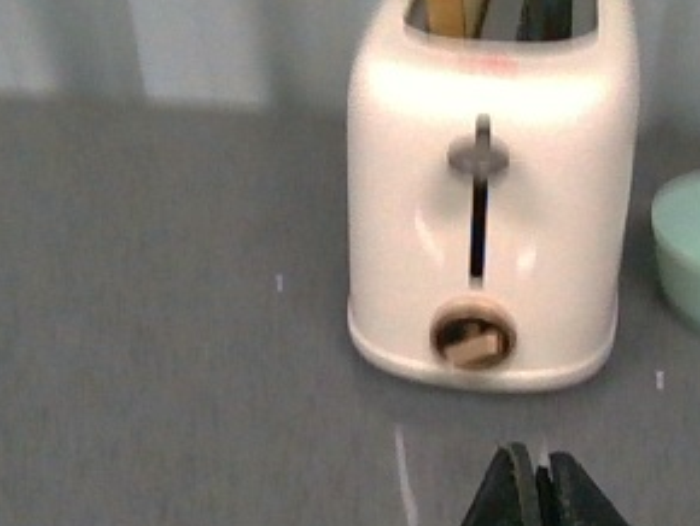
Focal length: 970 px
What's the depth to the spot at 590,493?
8.8 centimetres
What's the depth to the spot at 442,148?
38.7 centimetres
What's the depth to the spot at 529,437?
43.6 centimetres
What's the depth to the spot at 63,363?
50.0 centimetres
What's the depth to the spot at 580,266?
41.1 centimetres
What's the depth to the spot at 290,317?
52.6 centimetres
